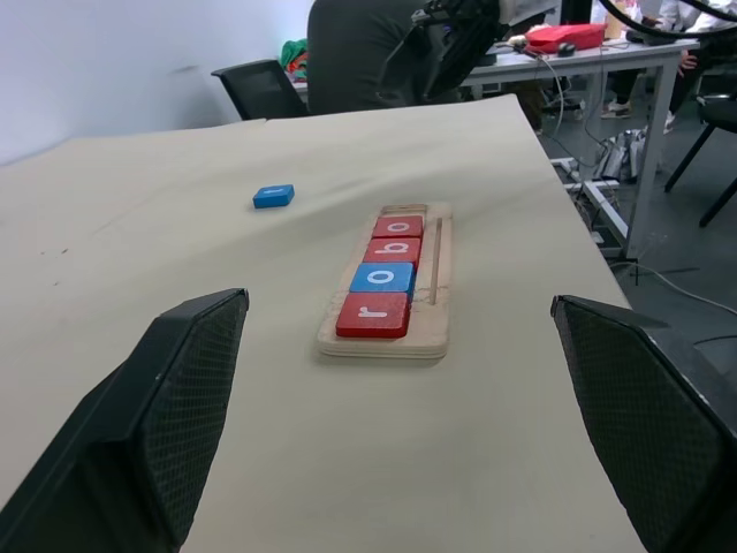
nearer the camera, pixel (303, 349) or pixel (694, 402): Pixel (694, 402)
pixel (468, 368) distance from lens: 19cm
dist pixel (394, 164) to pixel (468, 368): 31cm
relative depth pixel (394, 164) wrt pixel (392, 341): 26cm
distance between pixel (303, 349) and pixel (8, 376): 16cm
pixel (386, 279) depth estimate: 24cm
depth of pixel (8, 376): 23cm
